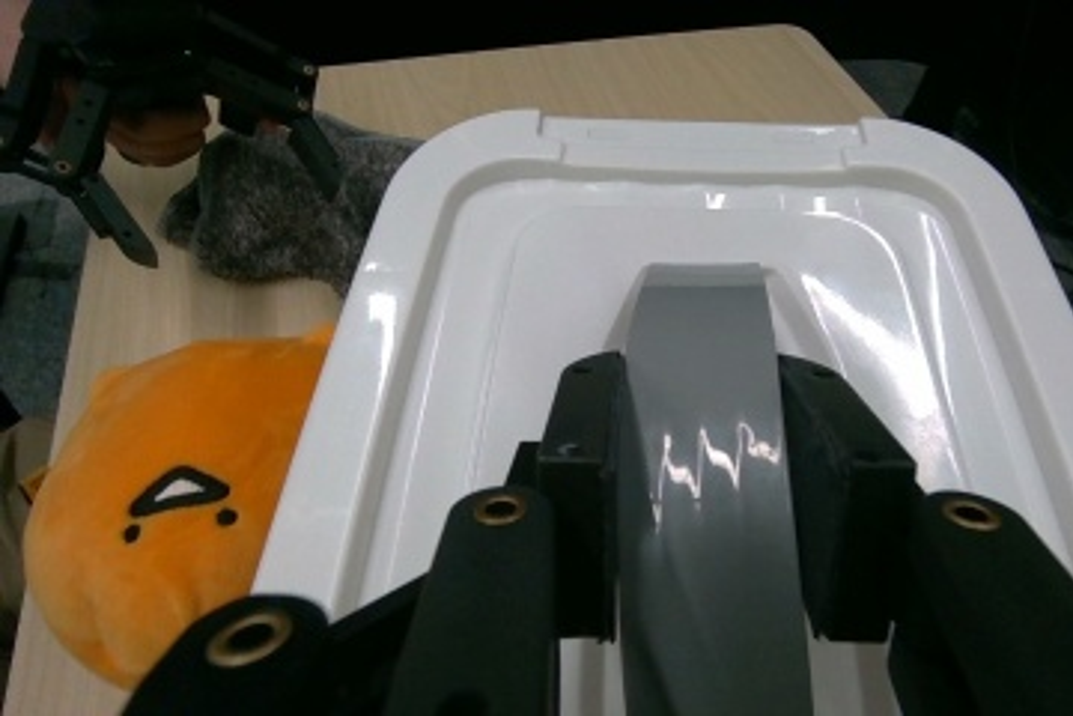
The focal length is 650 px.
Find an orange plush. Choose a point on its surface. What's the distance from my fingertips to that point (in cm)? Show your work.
Where the fingertips would meet: pixel (682, 395), depth ≈ 11.2 cm
Orange plush: pixel (165, 478), depth ≈ 21.1 cm
Forward = object depth - fingertip depth = 21.1 - 11.2 = 9.9 cm
Right of the fingertips ≈ -16.2 cm
Down from the fingertips ≈ 3.3 cm
Distance = sqrt(forward^2 + right^2 + down^2) = sqrt(9.9^2 + (-16.2)^2 + 3.3^2) = 19.3 cm
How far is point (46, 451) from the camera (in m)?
0.40
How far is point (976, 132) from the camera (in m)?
1.59
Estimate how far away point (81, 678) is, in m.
0.26
